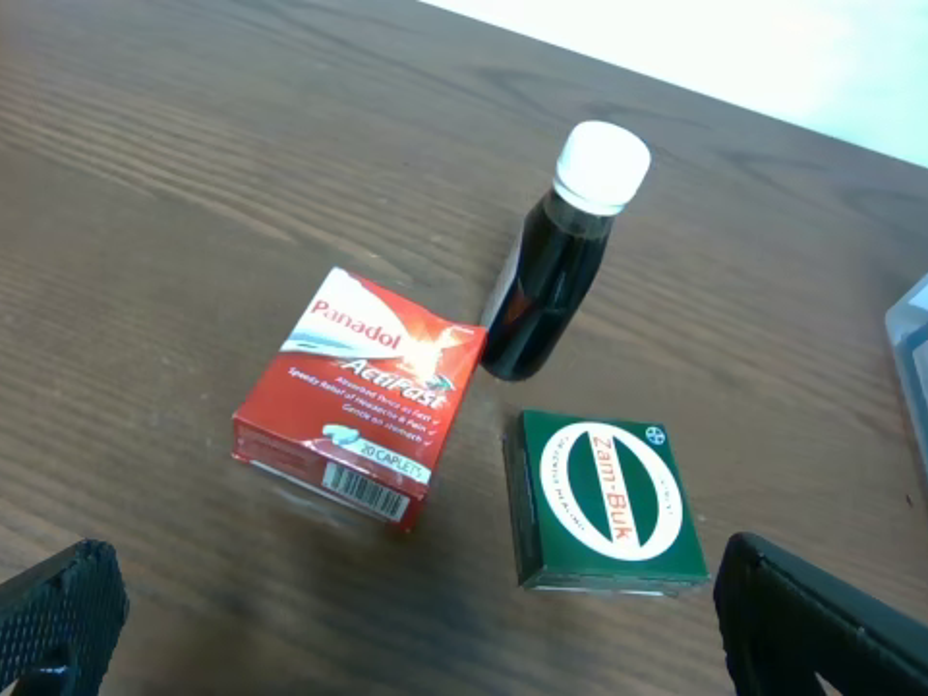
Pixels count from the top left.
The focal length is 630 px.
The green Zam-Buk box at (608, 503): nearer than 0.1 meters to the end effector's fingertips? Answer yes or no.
No

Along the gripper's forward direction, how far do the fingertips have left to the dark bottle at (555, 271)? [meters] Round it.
Roughly 0.16 meters

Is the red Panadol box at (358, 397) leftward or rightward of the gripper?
Left

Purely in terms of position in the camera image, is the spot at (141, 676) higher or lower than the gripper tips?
Lower

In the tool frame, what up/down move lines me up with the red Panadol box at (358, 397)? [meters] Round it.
Down by 0.04 meters

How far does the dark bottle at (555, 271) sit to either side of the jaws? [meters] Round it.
Right by 0.06 meters

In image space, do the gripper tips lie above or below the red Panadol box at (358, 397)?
Below

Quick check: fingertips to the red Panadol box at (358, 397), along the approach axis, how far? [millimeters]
Roughly 127 millimeters

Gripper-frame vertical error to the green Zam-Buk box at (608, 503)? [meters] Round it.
Down by 0.08 meters

